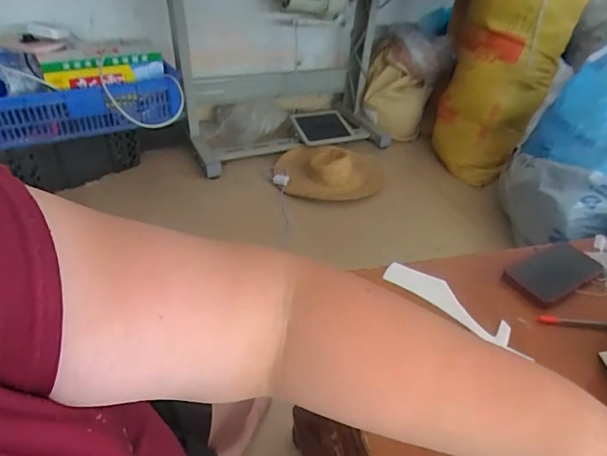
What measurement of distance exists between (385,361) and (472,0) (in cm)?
166.2

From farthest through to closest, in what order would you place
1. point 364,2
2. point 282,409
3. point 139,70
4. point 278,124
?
point 278,124 > point 364,2 > point 139,70 > point 282,409

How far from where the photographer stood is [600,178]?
3.596 ft

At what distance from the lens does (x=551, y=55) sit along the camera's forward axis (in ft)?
4.674

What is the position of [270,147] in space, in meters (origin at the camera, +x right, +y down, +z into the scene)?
(-0.129, -0.327, 1.700)

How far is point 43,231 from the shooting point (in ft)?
0.630

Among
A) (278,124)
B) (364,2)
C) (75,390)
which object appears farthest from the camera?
(278,124)

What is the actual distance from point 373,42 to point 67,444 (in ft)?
6.287

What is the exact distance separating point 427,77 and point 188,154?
105.0 centimetres

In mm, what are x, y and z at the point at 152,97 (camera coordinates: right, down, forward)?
(-466, -408, 1335)

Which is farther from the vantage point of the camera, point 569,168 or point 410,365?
point 569,168

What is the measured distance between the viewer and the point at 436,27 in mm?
2206

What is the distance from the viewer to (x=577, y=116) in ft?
3.710

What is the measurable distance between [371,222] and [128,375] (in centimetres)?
139.8

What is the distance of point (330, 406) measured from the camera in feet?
0.839

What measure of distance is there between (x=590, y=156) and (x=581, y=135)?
0.065 meters

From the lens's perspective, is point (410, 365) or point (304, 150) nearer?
point (410, 365)

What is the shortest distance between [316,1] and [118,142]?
86.0 cm

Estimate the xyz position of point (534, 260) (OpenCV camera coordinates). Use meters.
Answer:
(0.366, 0.051, 0.634)

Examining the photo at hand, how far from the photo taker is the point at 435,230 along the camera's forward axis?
157.8 centimetres

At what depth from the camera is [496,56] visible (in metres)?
1.493

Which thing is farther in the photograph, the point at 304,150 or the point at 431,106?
the point at 431,106

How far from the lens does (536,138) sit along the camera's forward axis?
128.6 cm
